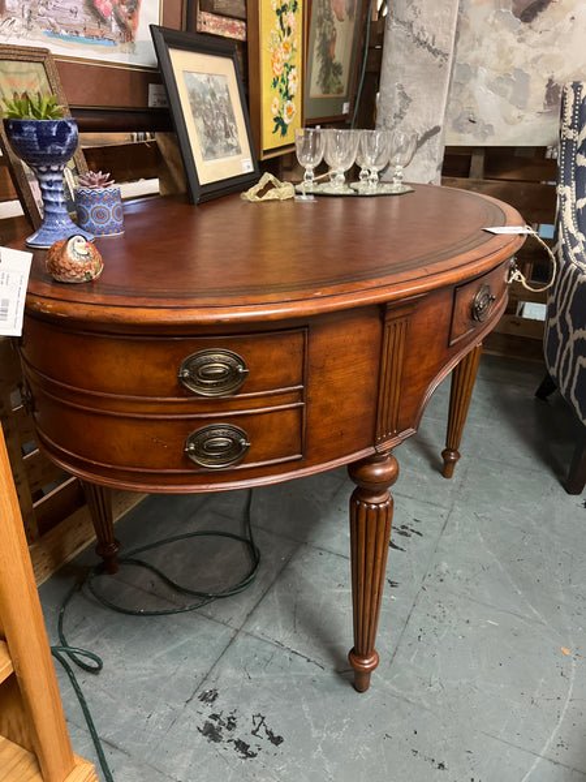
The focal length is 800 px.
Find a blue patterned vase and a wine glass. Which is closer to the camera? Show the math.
Blue patterned vase: pixel (99, 210), depth ~ 139.1 cm
Wine glass: pixel (309, 154), depth ~ 180.6 cm
Comparison: 139.1 < 180.6
Closer to the camera: blue patterned vase
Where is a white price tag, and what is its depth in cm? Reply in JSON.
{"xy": [511, 230], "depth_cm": 152.0}
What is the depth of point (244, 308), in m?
1.11
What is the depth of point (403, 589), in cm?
182.1
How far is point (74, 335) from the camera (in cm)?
114.9
